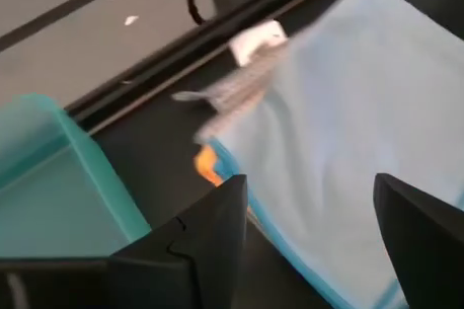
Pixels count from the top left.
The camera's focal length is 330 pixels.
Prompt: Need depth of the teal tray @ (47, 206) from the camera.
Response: 25.8cm

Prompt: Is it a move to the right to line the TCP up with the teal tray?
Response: No

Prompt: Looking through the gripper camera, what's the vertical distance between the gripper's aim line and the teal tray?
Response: 8.7cm down

